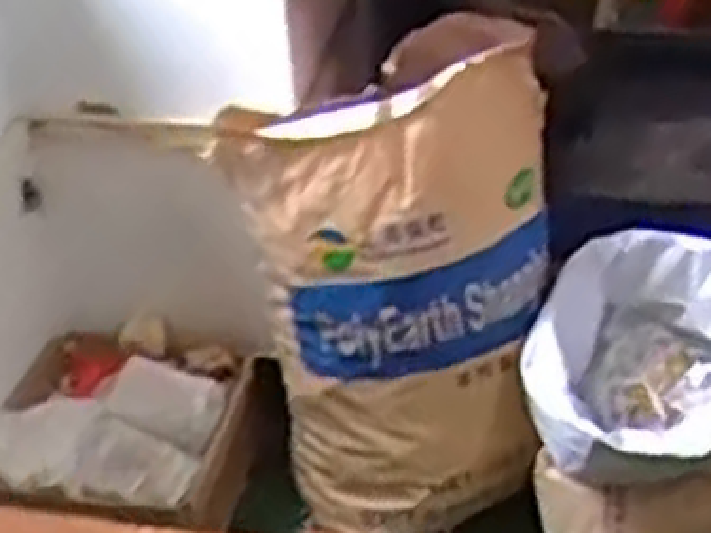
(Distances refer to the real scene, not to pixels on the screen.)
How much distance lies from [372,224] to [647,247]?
15.79 inches

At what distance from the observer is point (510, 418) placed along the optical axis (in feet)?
5.427

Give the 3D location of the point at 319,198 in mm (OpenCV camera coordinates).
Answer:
(-41, -78, 1547)

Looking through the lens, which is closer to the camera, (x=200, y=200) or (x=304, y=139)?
(x=304, y=139)

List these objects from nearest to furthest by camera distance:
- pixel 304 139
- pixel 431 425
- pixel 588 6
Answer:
pixel 304 139
pixel 431 425
pixel 588 6

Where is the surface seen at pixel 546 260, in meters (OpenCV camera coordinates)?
(0.244, -0.007, 1.719)

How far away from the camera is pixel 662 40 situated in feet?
7.446

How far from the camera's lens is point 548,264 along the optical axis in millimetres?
1727

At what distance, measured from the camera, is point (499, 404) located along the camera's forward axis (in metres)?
1.640

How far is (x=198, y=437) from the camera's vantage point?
1.770 meters

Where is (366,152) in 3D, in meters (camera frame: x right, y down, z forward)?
(0.013, -0.127, 1.507)

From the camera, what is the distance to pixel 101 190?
1842mm

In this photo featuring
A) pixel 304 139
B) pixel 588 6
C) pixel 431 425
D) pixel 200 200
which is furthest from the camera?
pixel 588 6

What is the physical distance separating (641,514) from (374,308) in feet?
1.390

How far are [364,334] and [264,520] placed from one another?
1.539 ft

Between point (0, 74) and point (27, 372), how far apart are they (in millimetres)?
411

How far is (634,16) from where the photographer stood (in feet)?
7.231

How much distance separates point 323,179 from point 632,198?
2.572ft

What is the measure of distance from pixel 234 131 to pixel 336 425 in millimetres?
414

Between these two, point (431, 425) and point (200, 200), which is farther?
point (200, 200)

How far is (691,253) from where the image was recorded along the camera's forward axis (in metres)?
1.682

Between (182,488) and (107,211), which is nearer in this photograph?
(182,488)

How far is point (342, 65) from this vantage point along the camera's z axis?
1.603m
